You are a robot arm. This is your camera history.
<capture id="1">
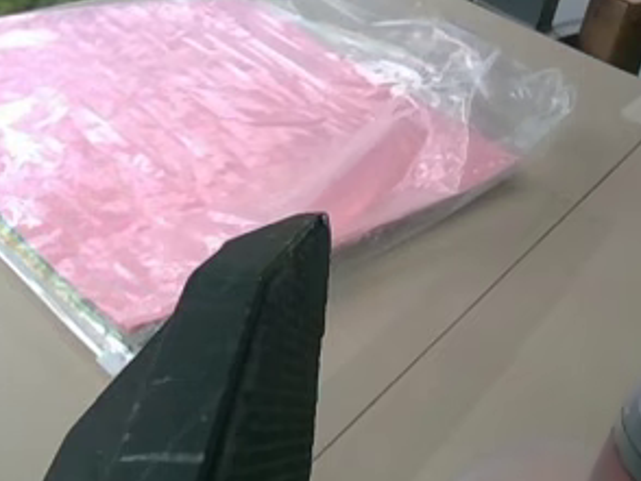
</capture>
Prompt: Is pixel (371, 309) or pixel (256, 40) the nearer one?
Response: pixel (371, 309)

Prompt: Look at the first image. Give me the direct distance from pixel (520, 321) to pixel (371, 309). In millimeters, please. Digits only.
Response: 74

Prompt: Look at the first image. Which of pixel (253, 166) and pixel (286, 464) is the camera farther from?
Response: pixel (253, 166)

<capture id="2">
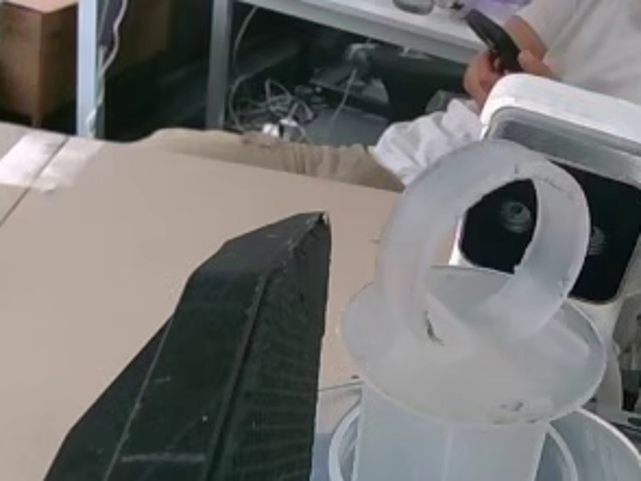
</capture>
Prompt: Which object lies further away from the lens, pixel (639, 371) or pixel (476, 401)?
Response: pixel (639, 371)

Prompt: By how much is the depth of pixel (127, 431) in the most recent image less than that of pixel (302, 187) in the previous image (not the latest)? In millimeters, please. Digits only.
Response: 372

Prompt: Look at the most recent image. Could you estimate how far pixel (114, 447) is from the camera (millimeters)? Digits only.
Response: 67

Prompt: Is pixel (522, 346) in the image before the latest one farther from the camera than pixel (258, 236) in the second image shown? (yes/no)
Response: Yes.

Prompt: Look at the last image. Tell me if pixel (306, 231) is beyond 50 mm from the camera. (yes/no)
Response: Yes.

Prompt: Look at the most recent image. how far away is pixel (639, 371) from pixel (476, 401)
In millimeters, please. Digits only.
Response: 163

